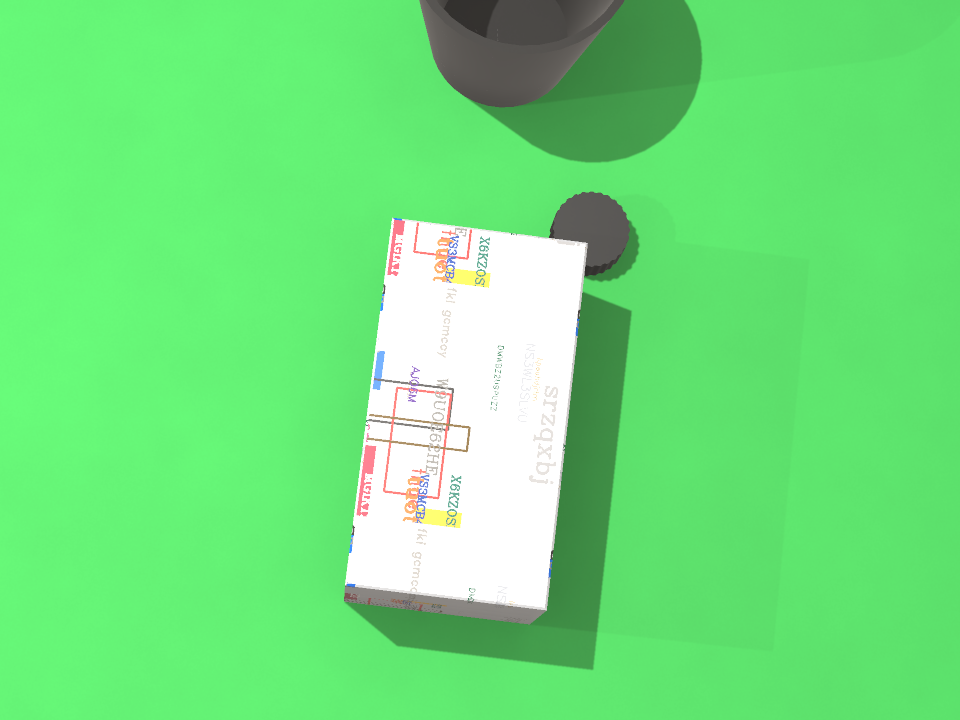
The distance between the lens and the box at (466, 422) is 30 inches.
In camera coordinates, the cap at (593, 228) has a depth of 33 inches.
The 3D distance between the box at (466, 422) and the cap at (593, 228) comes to 4 inches.
